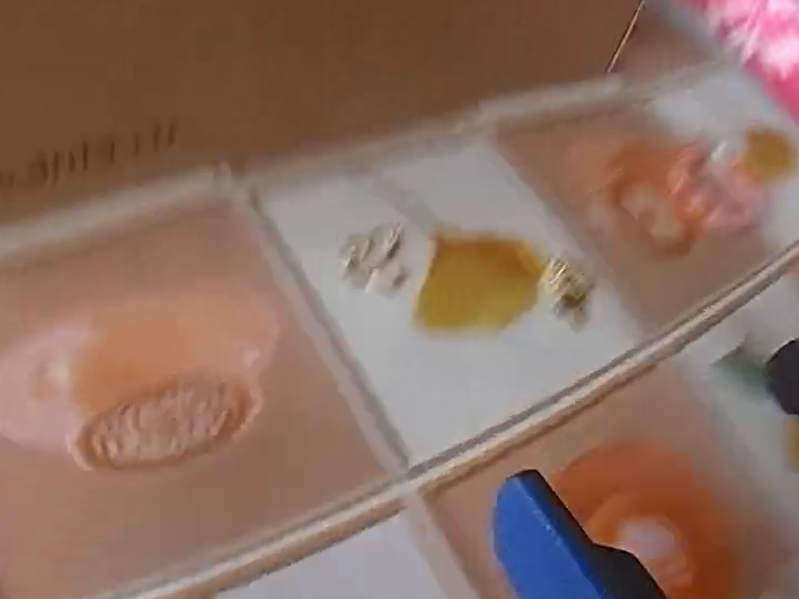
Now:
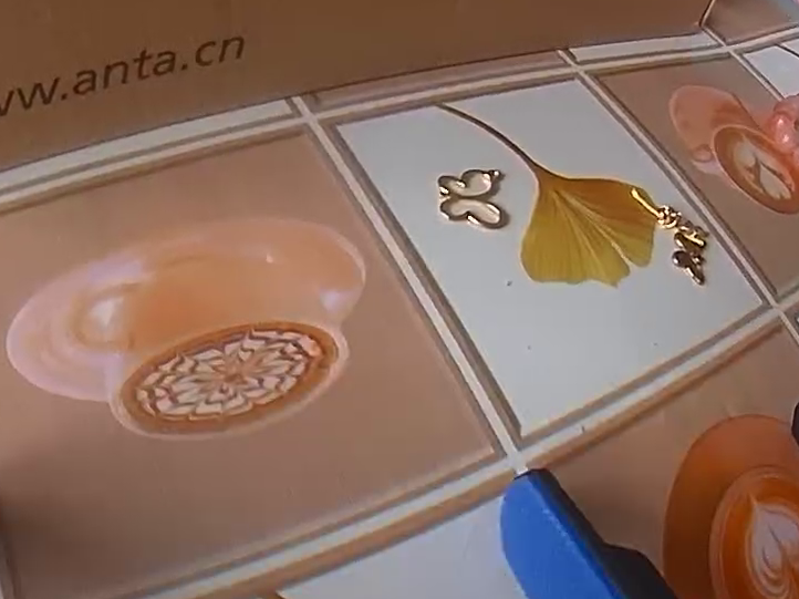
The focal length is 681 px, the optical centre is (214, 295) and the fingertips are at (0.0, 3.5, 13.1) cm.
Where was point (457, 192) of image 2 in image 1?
[362, 254]
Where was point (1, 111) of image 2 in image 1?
out of view
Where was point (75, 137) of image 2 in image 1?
[29, 212]
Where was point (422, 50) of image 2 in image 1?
[336, 121]
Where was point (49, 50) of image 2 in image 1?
[6, 146]
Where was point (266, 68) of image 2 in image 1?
[194, 150]
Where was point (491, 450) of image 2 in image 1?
[385, 479]
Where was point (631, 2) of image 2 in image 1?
[538, 60]
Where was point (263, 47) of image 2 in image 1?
[192, 134]
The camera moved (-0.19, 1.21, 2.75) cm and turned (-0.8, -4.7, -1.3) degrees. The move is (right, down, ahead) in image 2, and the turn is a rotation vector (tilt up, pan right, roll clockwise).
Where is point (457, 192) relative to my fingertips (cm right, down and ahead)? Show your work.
In image 1: (362, 254)
Lens distortion: too large to triangulate
Depth by eye ≈ 15.4 cm
Right of the camera ≈ 5.8 cm
Down from the camera ≈ -2.5 cm
From the fingertips = (right, down, depth) - fingertips = (5.8, -2.5, 15.4) - (0.0, 3.5, 13.1) = (5.8, -6.0, 2.3) cm
Between the fingers? no
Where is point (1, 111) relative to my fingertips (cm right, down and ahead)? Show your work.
In image 1: out of view, so can't triangulate
Depth by eye ≈ 14.4 cm
Right of the camera ≈ -4.8 cm
Down from the camera ≈ -4.1 cm
From the fingertips = (right, down, depth) - fingertips = (-4.8, -4.1, 14.4) - (0.0, 3.5, 13.1) = (-4.8, -7.6, 1.3) cm
Between the fingers? no
